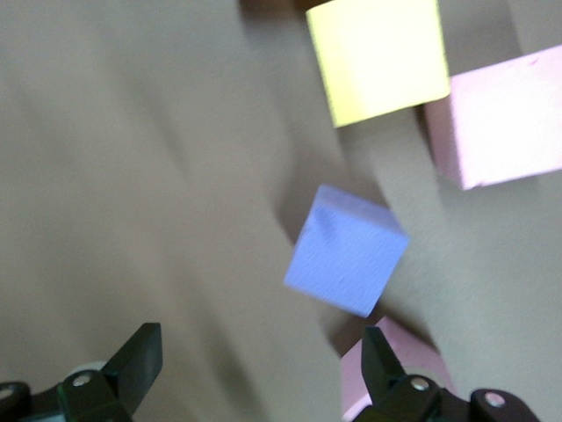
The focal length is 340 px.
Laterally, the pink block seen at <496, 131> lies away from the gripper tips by 0.122 meters to the right.
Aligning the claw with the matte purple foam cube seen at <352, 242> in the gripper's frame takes 0.052 meters to the right and 0.042 meters up.
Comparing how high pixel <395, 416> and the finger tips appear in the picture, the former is lower.
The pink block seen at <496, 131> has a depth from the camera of 0.177 meters.
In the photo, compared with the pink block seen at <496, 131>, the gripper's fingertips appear lower.
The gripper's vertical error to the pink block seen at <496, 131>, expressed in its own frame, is 0.104 meters up.
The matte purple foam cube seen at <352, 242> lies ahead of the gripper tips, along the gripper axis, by 0.044 meters.
